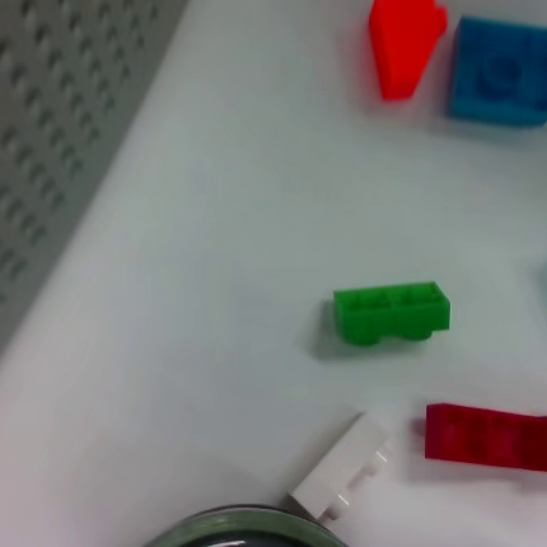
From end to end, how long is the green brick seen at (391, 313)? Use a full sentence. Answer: In the real world, the longest dimension of the green brick seen at (391, 313) is about 1.3 in.
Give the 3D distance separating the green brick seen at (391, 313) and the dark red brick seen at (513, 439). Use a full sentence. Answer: The vector from the green brick seen at (391, 313) to the dark red brick seen at (513, 439) has a length of 1.9 in.
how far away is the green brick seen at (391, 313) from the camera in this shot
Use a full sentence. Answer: From where the picture was taken, the green brick seen at (391, 313) is about 8.8 in away.
